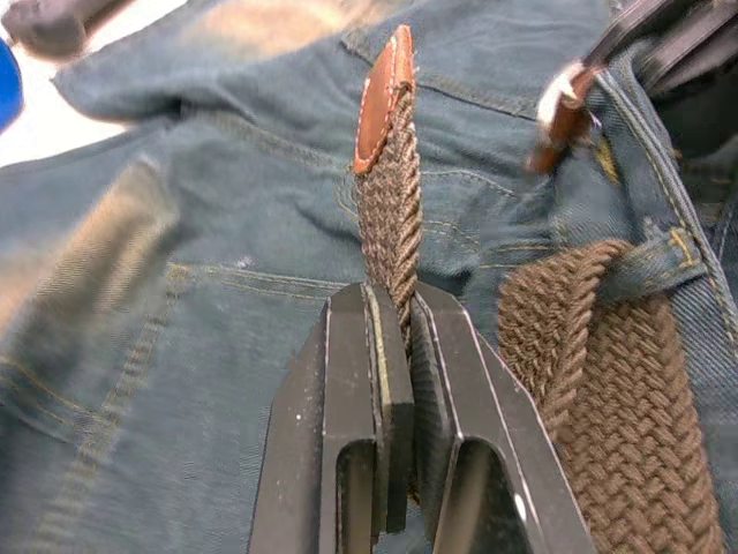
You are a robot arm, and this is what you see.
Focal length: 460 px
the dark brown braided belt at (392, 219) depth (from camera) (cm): 9.7
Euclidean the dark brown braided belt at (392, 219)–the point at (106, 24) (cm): 39.8
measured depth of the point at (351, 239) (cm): 23.7
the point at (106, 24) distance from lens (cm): 36.8
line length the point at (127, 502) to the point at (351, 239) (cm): 15.4
